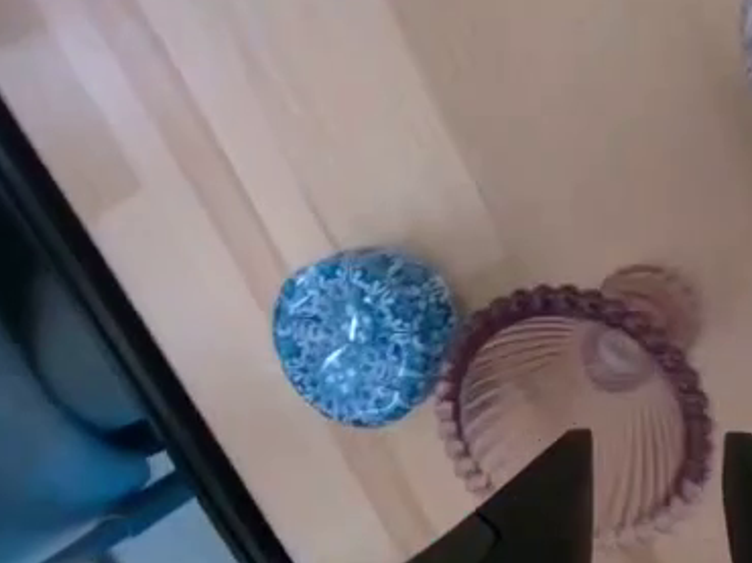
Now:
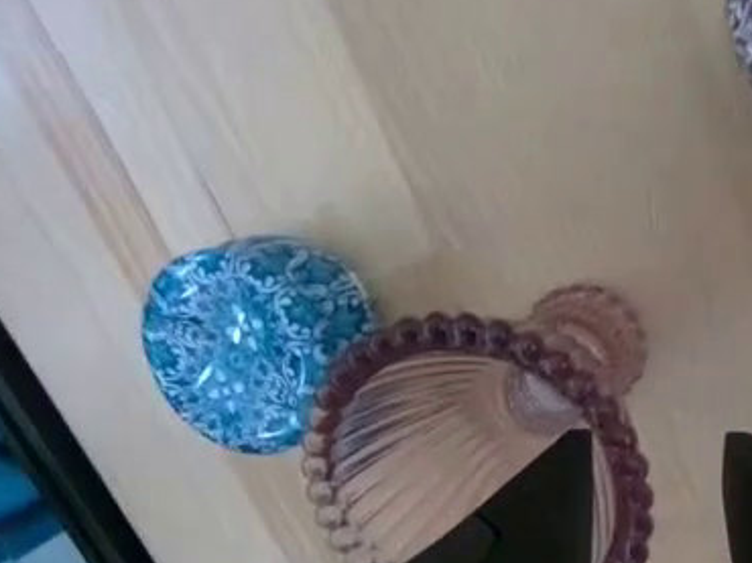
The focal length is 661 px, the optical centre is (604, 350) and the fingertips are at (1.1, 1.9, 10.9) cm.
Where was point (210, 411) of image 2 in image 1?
[327, 393]
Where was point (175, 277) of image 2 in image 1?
[299, 284]
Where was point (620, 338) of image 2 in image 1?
[679, 309]
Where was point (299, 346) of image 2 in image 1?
[401, 337]
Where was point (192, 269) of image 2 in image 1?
[313, 277]
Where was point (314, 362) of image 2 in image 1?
[412, 350]
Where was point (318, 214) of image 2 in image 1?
[407, 228]
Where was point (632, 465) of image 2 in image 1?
[694, 401]
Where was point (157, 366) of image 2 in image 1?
[284, 357]
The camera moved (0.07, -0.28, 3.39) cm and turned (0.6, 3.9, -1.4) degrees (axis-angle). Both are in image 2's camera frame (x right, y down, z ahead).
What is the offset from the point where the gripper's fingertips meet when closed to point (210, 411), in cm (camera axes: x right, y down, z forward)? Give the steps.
Same point in image 1: (327, 393)
Lens distortion: small
With the camera's turn undone = (327, 393) rotated by (-0.6, -3.9, 1.4) degrees = (271, 394)
Shift in x = 271 − 210 = 61 px
Pixels from centre = 271 − 604 = -333 px
Depth = (focal length × move right − pixels from centre × move ahead) / shift = (661 × 0.07 − (-333) × 3.39) / 61 = (46.27 − (-1128.87)) / 61 = 1175.14 / 61 = 19.3 cm
Right of the camera = (x − centre x) × depth / focal length = (210 − 604) × 19.3 / 661 = -11.5 cm
Down from the camera = (y − centre y) × depth / focal length = (411 − 350) × 19.3 / 661 = 1.8 cm
From the fingertips = (right, down, depth) − fingertips = (-11.5, 1.8, 19.3) − (1.1, 1.9, 10.9) = (-12.6, -0.1, 8.4) cm
If I closed now, would that point be between the fingertips? no
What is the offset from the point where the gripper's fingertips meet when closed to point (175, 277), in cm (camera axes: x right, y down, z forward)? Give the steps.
Same point in image 1: (299, 284)
Lens distortion: small
With the camera's turn undone = (299, 284) rotated by (-0.6, -3.9, 1.4) degrees = (245, 281)
Shift in x = 245 − 175 = 70 px
Pixels from centre = 245 − 604 = -359 px
Depth = (focal length × move right − pixels from centre × move ahead) / shift = (661 × 0.07 − (-359) × 3.39) / 70 = (46.27 − (-1217.01)) / 70 = 1263.28 / 70 = 18.0 cm
Right of the camera ≈ -11.8 cm
Down from the camera ≈ -2.0 cm
From the fingertips = (right, down, depth) − fingertips = (-11.8, -2.0, 18.0) − (1.1, 1.9, 10.9) = (-12.9, -3.9, 7.1) cm
If I closed now, would that point be between the fingertips? no
